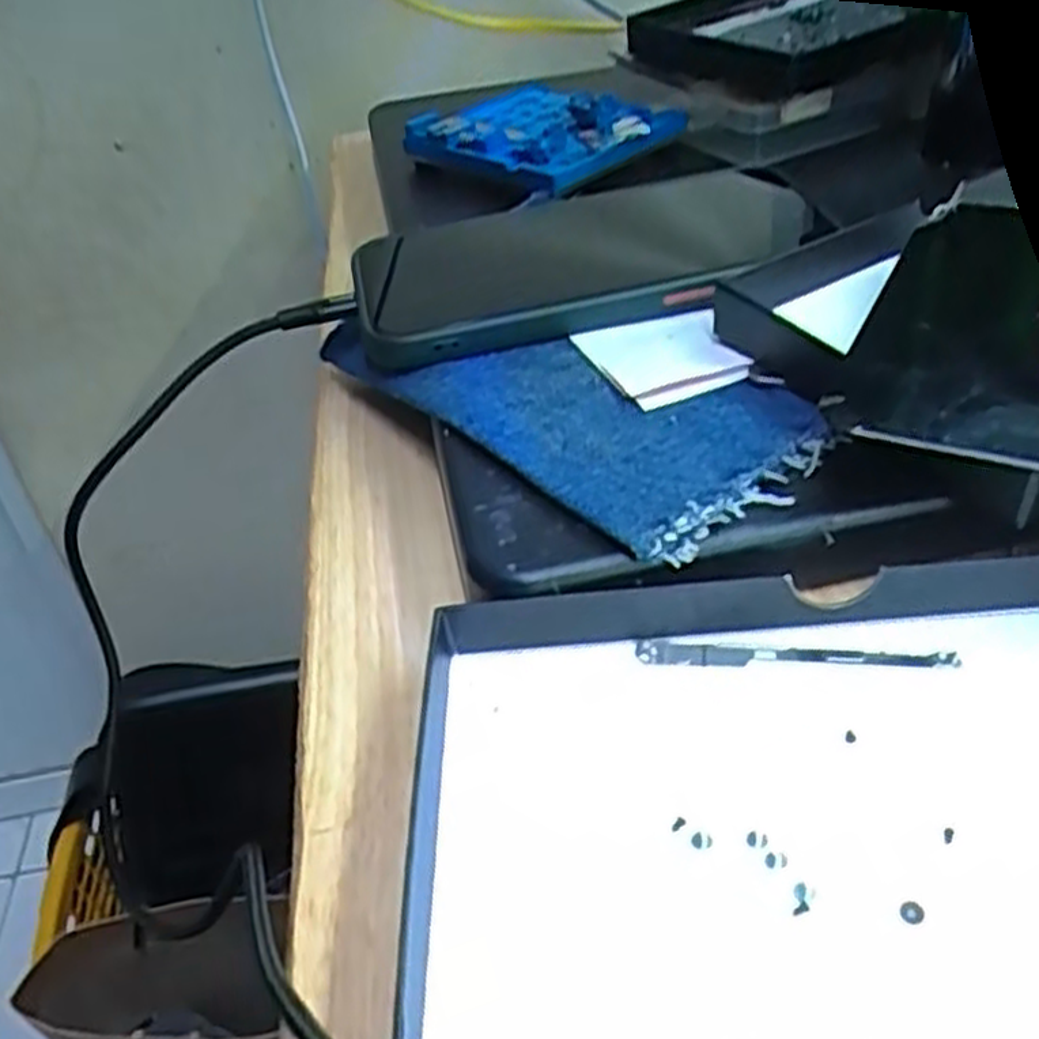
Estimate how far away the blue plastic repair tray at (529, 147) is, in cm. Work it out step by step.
Opposite edges: (414, 118), (651, 151)
True size ≈ 9.6 cm
Size in the image = sqrt((651 - 414)^2 + (151 - 118)^2) = 239 px
Focal length ≈ 1010 px
Distance from the camera = focal length * true size / size in the image = 1010 * 9.6 / 239 = 40.6 cm
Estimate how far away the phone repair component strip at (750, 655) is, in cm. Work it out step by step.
Opposite edges: (635, 651), (960, 665)
True size ≈ 7.0 cm
Size in the image = sqrt((960 - 635)^2 + (665 - 651)^2) = 325 px
Distance from the camera = focal length * true size / size in the image = 1010 * 7.0 / 325 = 21.8 cm
